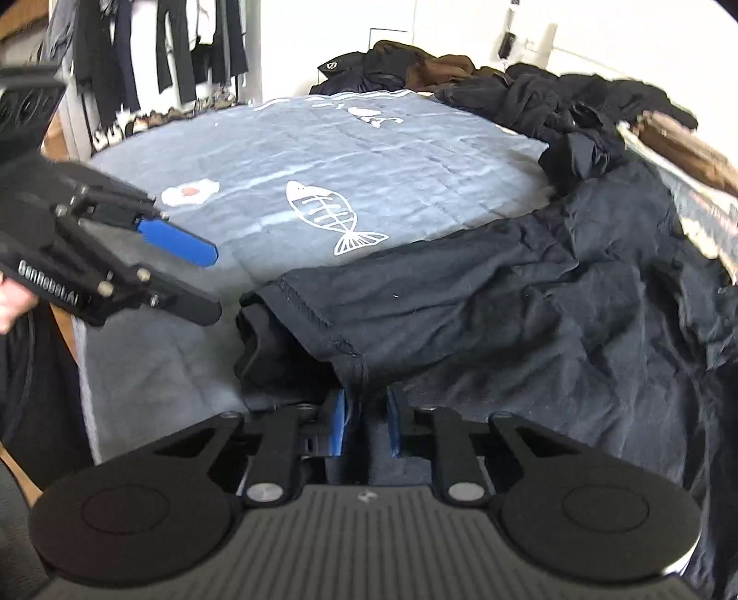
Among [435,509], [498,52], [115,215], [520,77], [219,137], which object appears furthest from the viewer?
[498,52]

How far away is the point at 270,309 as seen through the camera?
155 mm

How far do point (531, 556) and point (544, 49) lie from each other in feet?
7.155

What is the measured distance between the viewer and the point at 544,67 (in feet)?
4.450

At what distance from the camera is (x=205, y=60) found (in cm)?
141.7

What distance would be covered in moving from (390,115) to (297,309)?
0.596 metres

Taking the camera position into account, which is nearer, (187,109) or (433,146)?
(433,146)

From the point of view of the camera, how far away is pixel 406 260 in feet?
0.813

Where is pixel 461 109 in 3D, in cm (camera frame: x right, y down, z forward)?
(24.1, -50.5, 73.0)

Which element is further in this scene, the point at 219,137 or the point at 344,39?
the point at 344,39

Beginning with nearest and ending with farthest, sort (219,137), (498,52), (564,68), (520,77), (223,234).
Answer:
(223,234) → (219,137) → (520,77) → (564,68) → (498,52)

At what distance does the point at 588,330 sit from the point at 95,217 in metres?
0.352

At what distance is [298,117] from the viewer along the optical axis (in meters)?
0.566

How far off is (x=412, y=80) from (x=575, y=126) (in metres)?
0.719

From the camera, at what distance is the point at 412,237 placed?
322 millimetres

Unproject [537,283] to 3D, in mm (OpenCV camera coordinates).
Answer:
(143, -23, 259)

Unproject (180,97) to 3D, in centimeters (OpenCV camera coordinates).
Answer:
(-107.5, -124.0, 150.0)

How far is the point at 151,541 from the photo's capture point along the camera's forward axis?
0.122ft

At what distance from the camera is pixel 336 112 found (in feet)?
1.961

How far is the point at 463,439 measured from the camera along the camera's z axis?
77mm

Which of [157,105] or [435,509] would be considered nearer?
[435,509]

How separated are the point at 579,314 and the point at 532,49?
79.70 inches

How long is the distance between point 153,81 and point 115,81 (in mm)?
363
